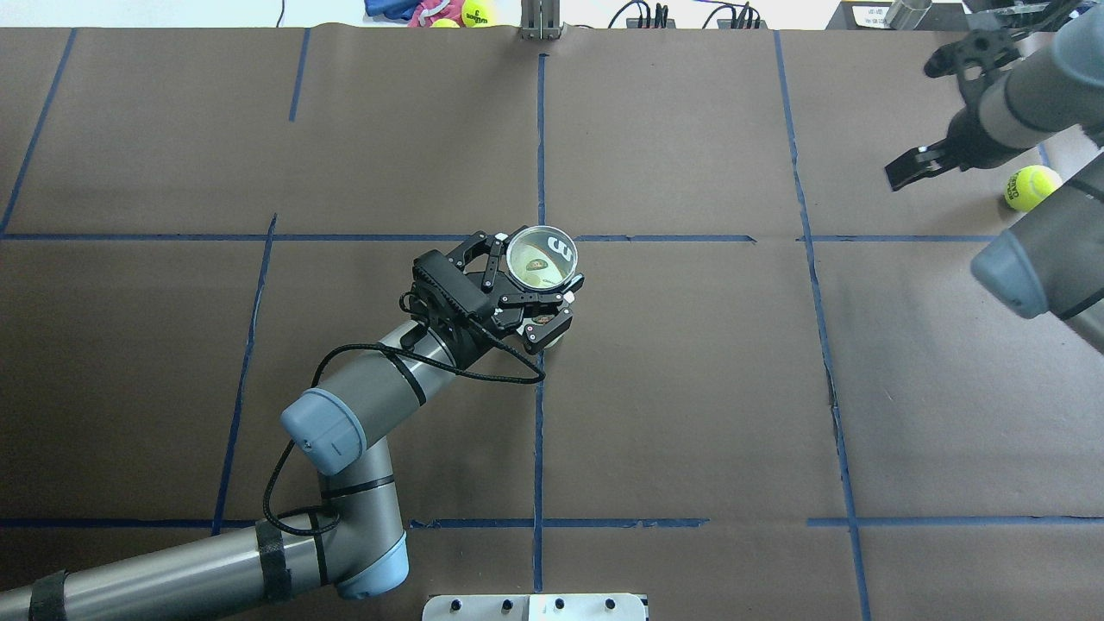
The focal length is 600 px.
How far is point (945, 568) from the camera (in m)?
0.742
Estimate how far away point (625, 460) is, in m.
0.785
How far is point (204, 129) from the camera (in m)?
0.962
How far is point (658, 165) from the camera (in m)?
0.942
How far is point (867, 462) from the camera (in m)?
0.789
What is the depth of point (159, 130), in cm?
95.9
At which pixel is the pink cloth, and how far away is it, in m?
(454, 11), 1.148 m
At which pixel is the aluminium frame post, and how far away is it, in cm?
(540, 21), 99.4 cm
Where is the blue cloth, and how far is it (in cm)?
(404, 9), 116.4 cm
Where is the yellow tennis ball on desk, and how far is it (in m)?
(475, 13), 1.123 m
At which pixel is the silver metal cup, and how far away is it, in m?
(903, 15), 1.067 m
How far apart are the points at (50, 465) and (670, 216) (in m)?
0.896
